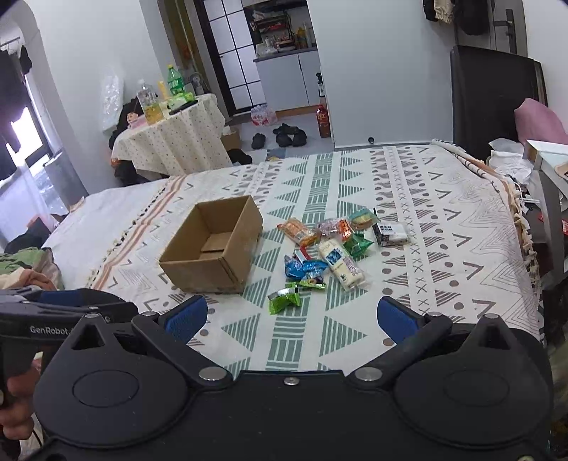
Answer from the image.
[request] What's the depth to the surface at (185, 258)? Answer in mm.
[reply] 538 millimeters, roughly.
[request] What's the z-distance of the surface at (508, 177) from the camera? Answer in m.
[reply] Maybe 0.522 meters.
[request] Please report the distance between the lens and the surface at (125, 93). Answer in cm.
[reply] Looks like 156.2 centimeters.
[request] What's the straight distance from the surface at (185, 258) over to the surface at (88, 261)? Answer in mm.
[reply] Roughly 504 millimeters in a straight line.
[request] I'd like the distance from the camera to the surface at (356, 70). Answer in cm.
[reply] 143.5 centimeters.
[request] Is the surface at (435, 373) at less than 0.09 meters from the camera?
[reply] yes
